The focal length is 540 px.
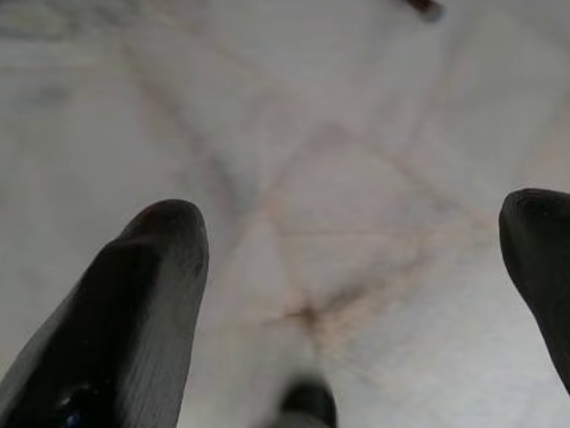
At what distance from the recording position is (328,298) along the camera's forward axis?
0.676 metres

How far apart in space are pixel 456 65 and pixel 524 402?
44.2 centimetres

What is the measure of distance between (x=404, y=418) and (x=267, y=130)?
1.306ft

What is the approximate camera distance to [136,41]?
0.800m

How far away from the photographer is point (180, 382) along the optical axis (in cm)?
8.6

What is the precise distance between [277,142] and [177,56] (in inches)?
8.41

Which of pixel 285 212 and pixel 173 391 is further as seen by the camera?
pixel 285 212

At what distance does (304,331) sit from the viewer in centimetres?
67.3

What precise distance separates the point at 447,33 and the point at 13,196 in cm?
67.5

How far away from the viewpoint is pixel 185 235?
0.087 m

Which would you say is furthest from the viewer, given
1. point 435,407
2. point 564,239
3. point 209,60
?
point 209,60

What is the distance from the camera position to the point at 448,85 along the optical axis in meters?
0.725

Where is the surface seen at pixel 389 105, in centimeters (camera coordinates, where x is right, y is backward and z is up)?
(14.1, -71.6, 14.7)

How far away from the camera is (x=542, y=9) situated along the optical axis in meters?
0.776

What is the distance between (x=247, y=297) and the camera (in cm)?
68.4

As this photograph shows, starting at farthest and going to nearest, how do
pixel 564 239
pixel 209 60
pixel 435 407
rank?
pixel 209 60 → pixel 435 407 → pixel 564 239

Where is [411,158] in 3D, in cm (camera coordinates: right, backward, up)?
(16.5, -69.7, 7.3)

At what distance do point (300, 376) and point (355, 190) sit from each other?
23.9cm

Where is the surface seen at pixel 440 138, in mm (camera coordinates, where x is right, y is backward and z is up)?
(205, -701, 100)

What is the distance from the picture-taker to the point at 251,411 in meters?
0.664

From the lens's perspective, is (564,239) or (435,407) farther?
(435,407)

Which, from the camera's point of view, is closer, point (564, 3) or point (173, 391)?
point (173, 391)

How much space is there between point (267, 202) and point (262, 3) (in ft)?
1.021
